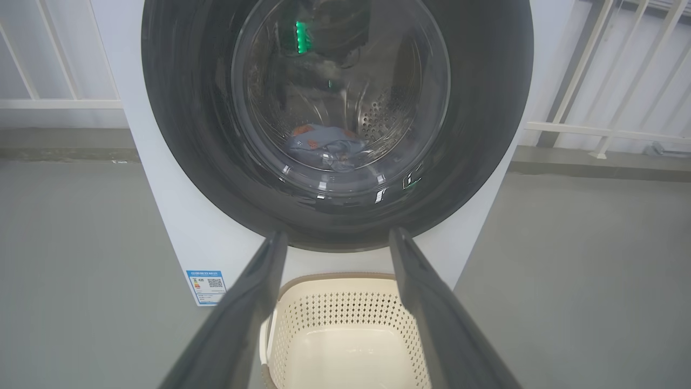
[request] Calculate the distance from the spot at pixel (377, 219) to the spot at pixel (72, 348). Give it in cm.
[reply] about 65.3 centimeters
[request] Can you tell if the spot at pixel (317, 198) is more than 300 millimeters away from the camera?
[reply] yep
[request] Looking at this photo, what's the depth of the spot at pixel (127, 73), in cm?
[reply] about 35.4 centimeters
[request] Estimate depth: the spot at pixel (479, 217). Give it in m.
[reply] about 0.506 meters
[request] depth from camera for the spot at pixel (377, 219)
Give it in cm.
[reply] about 45.3 centimeters
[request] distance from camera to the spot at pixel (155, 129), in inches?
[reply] about 15.7 inches
